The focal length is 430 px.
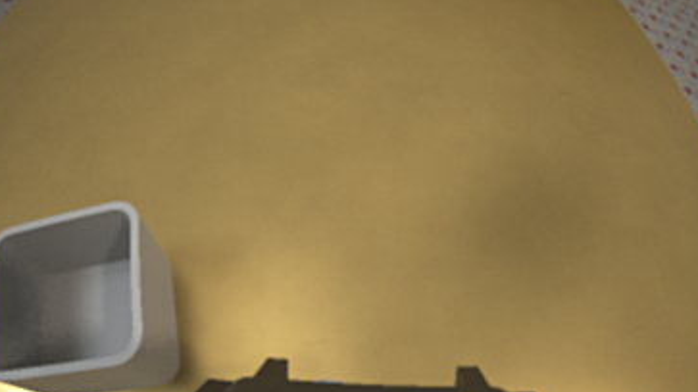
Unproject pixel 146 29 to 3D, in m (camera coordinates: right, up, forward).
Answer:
(-0.202, 0.171, 0.378)

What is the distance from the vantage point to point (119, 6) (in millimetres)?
404

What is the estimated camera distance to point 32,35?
380mm

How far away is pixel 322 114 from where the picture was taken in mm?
324

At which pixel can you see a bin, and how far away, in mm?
(79,306), 225 mm

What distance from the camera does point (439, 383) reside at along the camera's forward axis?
0.221 m

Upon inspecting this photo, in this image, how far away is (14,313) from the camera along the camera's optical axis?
0.618 feet

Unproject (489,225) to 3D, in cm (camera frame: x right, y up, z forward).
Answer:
(9.6, -1.9, 28.2)

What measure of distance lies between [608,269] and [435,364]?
15.5cm

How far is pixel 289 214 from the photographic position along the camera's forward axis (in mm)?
274

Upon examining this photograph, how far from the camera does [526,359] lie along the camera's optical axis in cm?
23.1

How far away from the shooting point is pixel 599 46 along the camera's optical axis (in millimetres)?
438
